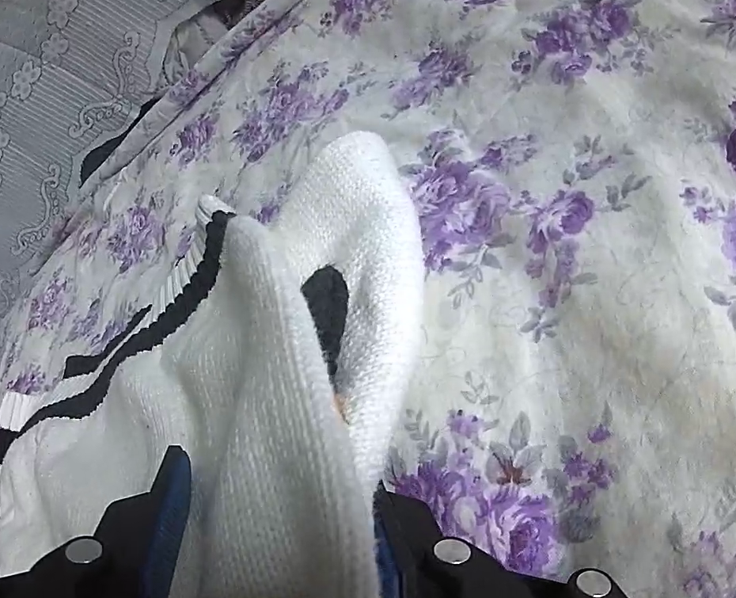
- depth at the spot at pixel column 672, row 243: 9.2 cm
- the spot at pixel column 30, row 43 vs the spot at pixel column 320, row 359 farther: The spot at pixel column 30, row 43
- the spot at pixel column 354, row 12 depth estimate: 25.9 cm
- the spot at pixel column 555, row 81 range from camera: 14.7 cm
